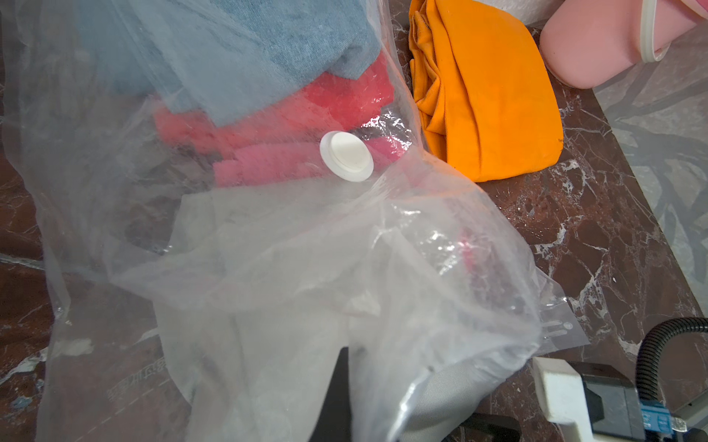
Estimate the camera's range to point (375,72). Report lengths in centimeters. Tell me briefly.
Maybe 29.6 cm.
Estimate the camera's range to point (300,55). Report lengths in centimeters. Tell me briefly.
Maybe 23.2 cm.
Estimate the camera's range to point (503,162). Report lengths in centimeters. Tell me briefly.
Maybe 36.4 cm.
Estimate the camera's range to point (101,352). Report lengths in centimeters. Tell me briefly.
Maybe 20.0 cm.
